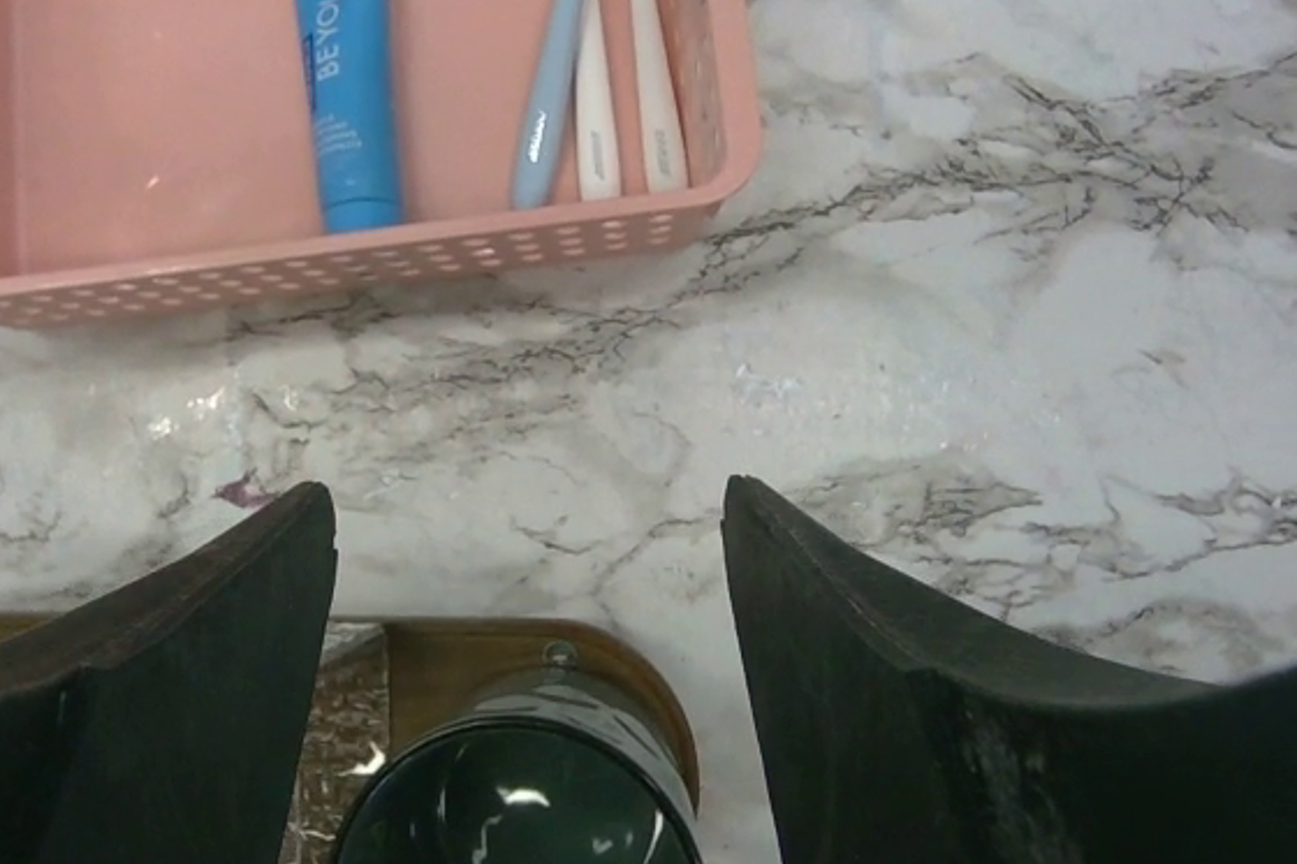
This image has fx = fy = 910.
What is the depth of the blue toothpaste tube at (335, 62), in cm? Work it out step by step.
Actual span ≈ 3.2 cm
Opposite edges: (305, 65), (390, 58)
Span in pixels = √((390 − 305)² + (65 − 58)²) = 85 px
Depth = focal length × actual span ÷ span in pixels = 910 × 3.2 ÷ 85 = 34.3 cm
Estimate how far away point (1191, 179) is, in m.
0.325
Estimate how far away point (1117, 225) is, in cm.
32.6
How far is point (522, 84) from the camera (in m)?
0.347
